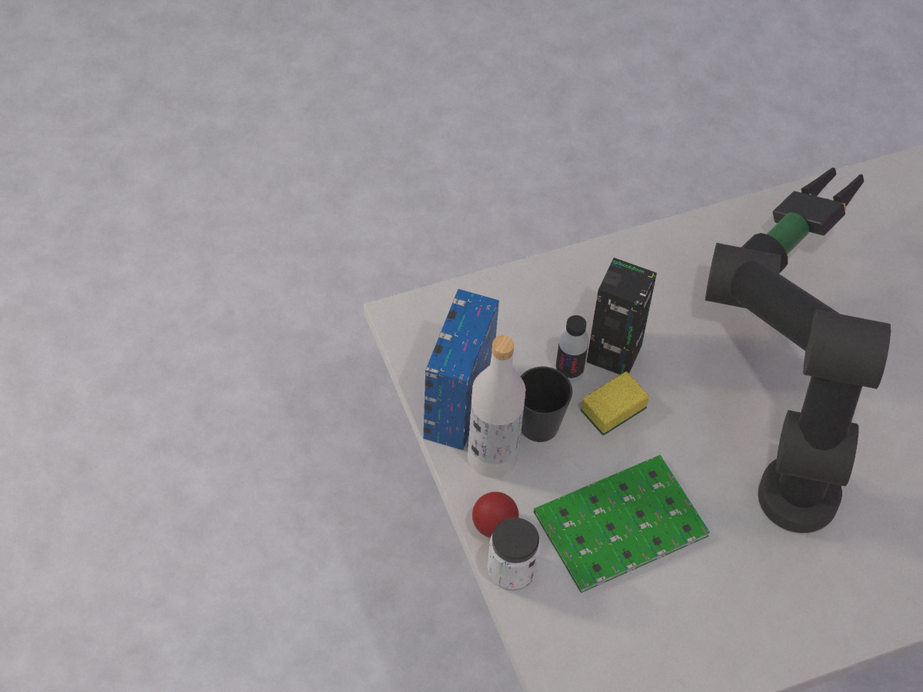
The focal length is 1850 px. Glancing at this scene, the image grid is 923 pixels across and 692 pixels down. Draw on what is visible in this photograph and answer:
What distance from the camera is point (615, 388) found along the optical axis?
282.1 centimetres

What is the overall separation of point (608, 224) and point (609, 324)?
3.457ft

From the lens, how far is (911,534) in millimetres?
2737

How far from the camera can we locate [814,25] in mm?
4150

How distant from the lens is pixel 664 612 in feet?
8.70

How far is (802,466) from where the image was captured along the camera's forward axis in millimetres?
2610

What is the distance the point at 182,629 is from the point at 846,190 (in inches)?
54.26

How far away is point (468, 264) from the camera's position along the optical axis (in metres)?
3.74

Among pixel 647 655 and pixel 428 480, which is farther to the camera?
pixel 428 480

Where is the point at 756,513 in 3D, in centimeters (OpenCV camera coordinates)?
(43.9, 24.9, 274.9)

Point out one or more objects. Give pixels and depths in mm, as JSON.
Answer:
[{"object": "book", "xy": [621, 523], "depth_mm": 2717}, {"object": "sponge", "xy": [614, 403], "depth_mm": 2807}]

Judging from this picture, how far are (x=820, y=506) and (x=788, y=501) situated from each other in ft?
0.15

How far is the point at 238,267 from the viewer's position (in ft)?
12.20

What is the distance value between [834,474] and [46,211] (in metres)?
1.87

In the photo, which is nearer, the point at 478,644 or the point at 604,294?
the point at 604,294

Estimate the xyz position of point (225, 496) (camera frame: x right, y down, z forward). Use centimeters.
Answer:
(-43.7, 27.9, 342.3)

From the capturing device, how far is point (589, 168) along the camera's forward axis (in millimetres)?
3894

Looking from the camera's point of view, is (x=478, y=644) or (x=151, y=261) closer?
(x=478, y=644)
